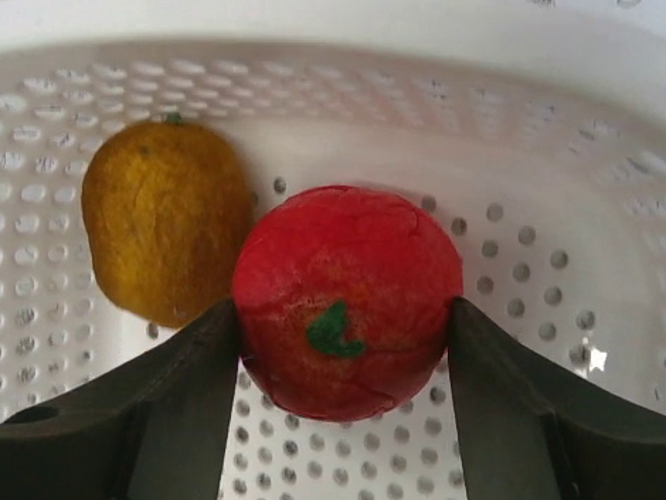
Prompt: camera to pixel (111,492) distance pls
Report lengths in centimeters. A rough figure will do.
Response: 7 cm.

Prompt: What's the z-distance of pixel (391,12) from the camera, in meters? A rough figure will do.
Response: 0.10 m.

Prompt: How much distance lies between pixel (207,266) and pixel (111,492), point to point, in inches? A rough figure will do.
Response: 4 in.

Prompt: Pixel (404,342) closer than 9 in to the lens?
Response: Yes.

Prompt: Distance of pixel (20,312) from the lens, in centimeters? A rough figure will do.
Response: 20 cm.

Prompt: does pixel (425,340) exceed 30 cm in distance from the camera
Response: No.

